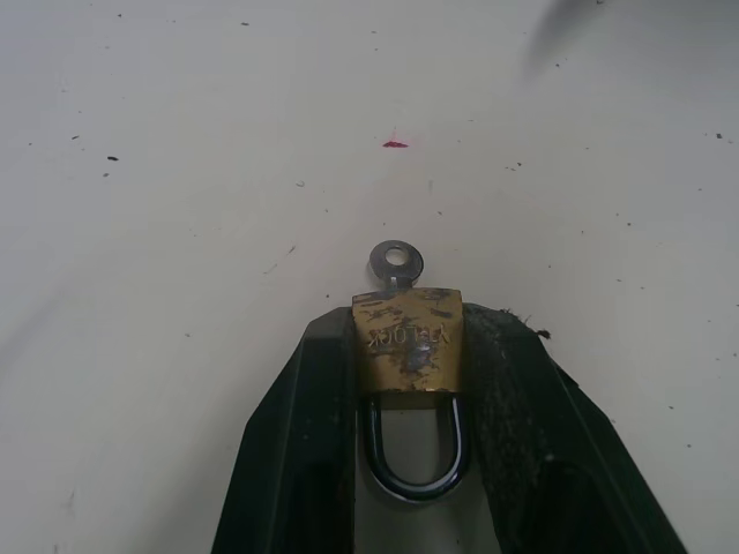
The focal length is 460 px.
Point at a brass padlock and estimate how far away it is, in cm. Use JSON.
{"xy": [409, 328], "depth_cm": 9.0}
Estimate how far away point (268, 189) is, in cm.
12.0
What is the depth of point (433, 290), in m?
0.094
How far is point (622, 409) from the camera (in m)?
0.089
